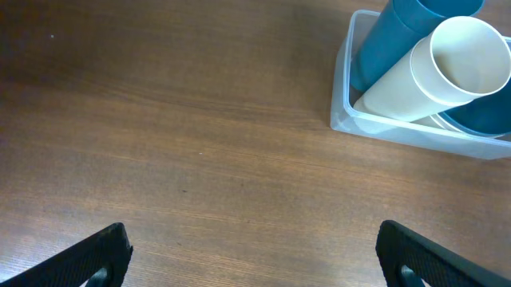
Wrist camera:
Prompt: How much should the hand move in the plane at right angles to the fingers to point right at the blue cup @ <410, 18> (mm)? A rough figure will do.
Response: 181 mm right, 72 mm up

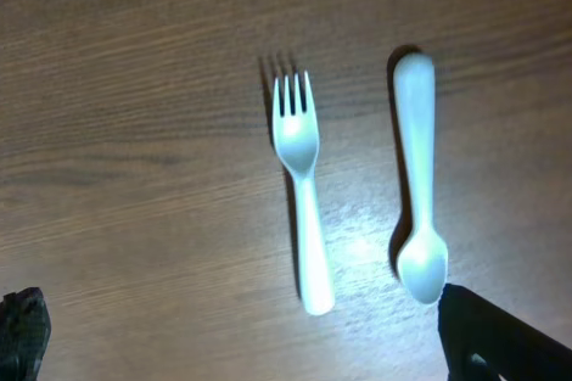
Prompt: How much should the hand move in the plane at right angles to the fingers to point right at the white fork (mm)? A rough figure will do.
Response: 33 mm right, 1 mm up

